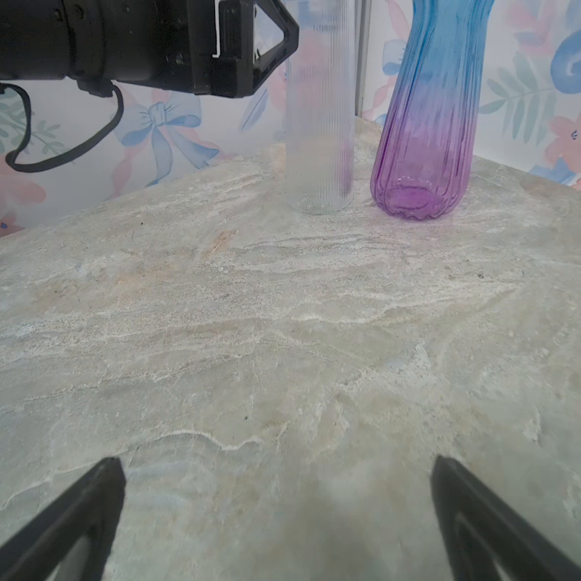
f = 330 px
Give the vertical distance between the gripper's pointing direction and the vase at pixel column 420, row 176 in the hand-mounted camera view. 0.032 m up.
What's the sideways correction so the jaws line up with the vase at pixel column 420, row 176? Something like 0.159 m to the right.
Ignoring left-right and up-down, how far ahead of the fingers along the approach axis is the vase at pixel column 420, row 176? Approximately 0.304 m.
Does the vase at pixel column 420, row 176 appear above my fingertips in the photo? Yes.
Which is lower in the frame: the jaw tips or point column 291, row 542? Point column 291, row 542 is lower in the frame.
